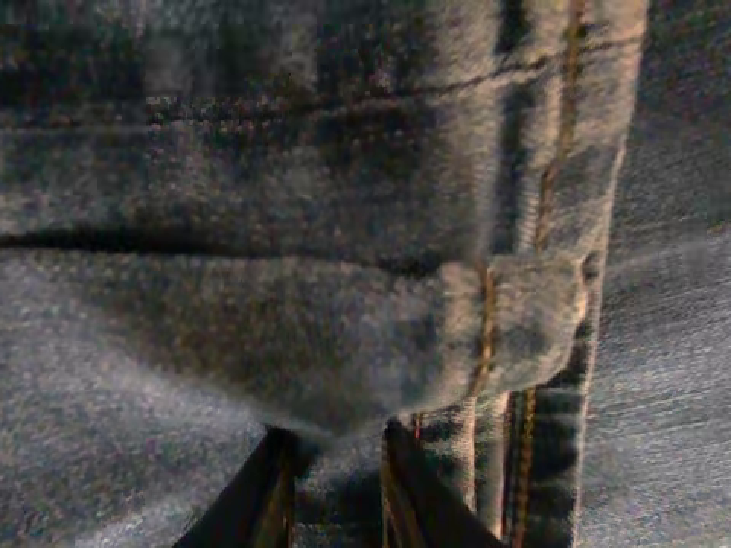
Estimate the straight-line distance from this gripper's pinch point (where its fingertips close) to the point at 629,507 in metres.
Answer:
0.070

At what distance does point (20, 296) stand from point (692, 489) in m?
0.138

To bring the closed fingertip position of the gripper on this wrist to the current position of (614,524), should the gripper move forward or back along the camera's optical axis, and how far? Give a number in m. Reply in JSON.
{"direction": "forward", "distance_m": 0.020}

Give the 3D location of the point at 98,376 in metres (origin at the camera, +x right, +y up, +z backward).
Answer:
(-0.041, -0.016, -0.073)

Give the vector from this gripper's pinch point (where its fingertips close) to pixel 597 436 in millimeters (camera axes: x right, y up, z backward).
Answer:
(52, 2, -5)

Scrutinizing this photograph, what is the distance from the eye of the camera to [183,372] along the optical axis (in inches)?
2.92

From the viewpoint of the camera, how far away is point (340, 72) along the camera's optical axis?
0.205 ft

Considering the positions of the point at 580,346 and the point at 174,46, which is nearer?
the point at 174,46

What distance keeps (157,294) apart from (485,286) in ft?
0.161

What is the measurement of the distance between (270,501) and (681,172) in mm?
81

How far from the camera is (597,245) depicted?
80 mm

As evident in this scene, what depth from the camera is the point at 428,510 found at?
0.210ft

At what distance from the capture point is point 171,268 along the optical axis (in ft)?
0.225

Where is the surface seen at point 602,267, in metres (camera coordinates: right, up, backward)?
(0.038, 0.001, -0.082)

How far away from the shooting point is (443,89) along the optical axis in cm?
6.5

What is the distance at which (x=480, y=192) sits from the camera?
7.2 cm

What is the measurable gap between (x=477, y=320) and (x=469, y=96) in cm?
3.4

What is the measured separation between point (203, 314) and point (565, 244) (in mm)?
56

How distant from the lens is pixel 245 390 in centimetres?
7.7

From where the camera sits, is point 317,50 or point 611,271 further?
point 611,271

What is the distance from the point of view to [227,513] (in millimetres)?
61

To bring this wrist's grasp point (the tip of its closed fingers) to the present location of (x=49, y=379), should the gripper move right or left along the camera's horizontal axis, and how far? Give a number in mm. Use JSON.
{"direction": "left", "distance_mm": 42}

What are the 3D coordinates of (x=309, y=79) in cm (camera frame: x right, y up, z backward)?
(-0.7, 2.5, -6.2)

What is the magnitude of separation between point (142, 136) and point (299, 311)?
3.2 centimetres
